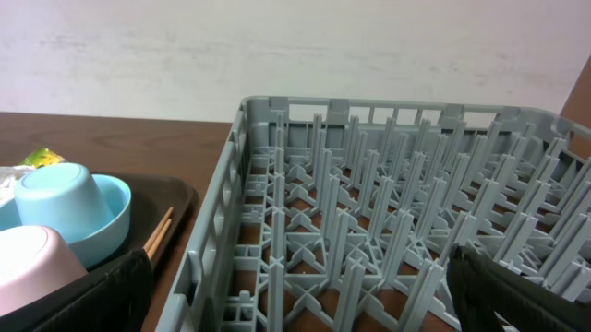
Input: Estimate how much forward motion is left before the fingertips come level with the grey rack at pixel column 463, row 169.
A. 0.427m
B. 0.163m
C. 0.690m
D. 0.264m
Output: D
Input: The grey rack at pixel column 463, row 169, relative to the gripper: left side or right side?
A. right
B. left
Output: A
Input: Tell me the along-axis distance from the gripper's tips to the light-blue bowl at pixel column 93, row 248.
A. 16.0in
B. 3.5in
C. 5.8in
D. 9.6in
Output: C
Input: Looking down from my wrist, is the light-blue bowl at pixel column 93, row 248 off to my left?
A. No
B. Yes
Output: B
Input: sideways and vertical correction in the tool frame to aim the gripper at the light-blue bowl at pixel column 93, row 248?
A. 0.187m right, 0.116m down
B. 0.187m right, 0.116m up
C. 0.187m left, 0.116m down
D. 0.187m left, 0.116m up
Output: C
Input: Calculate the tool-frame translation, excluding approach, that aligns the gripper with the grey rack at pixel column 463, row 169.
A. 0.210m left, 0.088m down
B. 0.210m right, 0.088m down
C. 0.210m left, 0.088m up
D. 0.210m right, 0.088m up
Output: B
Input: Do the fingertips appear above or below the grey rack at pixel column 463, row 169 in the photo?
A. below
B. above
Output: A
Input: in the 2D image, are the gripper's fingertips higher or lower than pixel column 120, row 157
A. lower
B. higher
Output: A
